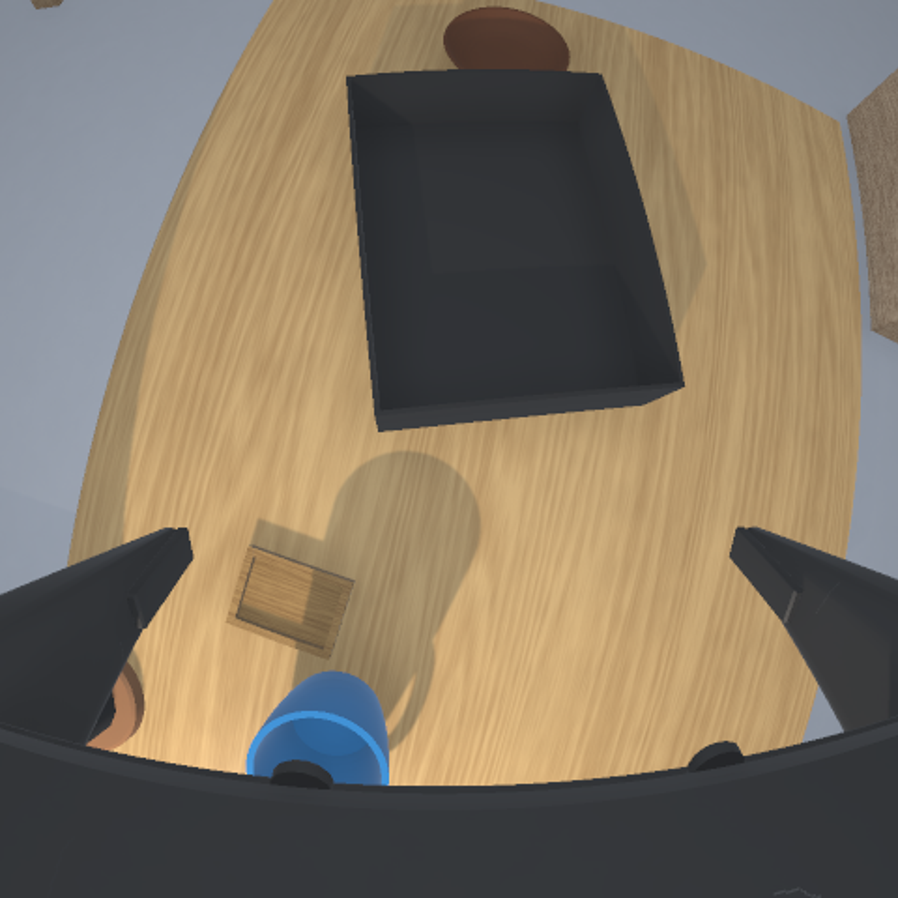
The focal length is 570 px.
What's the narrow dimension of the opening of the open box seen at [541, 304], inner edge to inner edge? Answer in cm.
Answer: 20.1 centimeters
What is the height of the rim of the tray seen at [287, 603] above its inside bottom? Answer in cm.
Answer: 0.9 centimeters
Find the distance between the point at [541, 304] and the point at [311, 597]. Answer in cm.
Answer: 28.0 centimeters
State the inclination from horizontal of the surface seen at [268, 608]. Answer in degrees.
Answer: 0 deg
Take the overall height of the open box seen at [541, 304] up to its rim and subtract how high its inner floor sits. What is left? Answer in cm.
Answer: 6.7 centimeters
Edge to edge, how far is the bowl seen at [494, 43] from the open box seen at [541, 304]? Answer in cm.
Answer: 1.6 centimeters
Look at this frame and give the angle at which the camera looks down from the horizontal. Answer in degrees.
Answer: 82 deg
